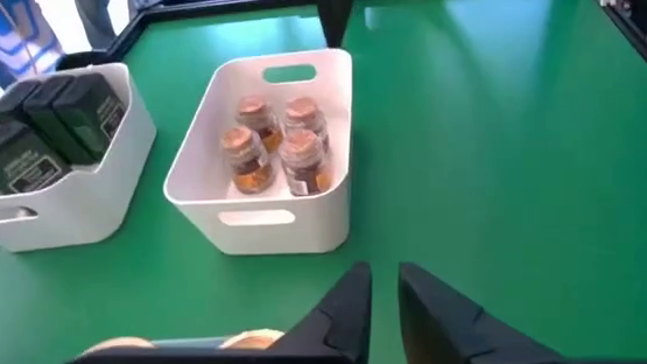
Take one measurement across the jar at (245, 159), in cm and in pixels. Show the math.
Real size ≈ 3.5 cm
Endpoints: (230, 165), (266, 152)
Apparent size = √((266 − 230)² + (165 − 152)²) = 38 px
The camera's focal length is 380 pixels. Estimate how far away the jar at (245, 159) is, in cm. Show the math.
Depth = focal length × real size ÷ apparent size = 380 × 3.5 ÷ 38 = 35.0 cm
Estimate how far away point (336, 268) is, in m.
0.315
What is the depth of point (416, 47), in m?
0.515
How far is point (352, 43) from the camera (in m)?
0.544
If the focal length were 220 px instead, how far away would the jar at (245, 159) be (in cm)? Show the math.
Depth = focal length × real size ÷ apparent size = 220 × 3.5 ÷ 38 = 20.3 cm
